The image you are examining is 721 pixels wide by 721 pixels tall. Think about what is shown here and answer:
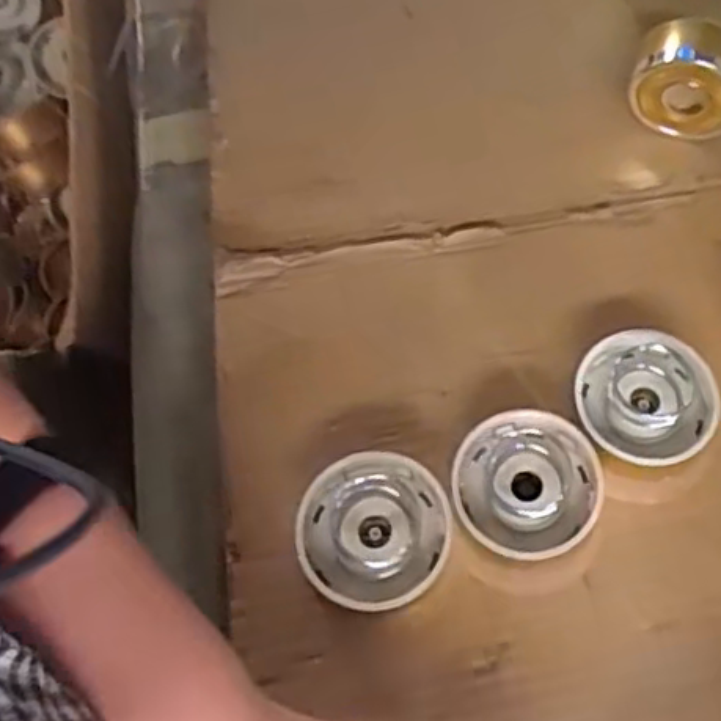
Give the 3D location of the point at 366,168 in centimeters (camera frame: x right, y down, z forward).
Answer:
(0.4, -11.3, 52.9)

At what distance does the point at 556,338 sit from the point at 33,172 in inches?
20.16

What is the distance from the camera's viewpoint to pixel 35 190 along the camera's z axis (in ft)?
2.658

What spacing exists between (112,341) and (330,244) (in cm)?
14.2

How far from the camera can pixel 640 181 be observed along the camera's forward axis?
1.674ft

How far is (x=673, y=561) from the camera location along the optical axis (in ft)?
1.400

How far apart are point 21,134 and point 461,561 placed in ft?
1.792

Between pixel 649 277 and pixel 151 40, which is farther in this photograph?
pixel 151 40

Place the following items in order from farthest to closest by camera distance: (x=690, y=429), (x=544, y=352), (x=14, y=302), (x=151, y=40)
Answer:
1. (x=14, y=302)
2. (x=151, y=40)
3. (x=544, y=352)
4. (x=690, y=429)

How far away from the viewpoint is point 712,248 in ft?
1.612

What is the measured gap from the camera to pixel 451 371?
0.477 m

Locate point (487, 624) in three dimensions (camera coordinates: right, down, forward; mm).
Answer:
(58, 114, 425)

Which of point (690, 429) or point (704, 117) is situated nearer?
point (690, 429)

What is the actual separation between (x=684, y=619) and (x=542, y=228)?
211mm

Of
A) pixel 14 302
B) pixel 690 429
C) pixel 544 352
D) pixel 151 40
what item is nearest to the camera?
pixel 690 429

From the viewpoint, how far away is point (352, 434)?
46.7cm

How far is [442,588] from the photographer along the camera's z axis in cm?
43.0

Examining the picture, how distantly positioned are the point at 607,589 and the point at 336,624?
12.1 cm

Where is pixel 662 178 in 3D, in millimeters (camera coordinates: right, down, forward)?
(175, -106, 511)

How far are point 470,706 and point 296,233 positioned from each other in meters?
0.255

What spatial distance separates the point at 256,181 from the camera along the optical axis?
532mm

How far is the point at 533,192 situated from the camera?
20.21 inches
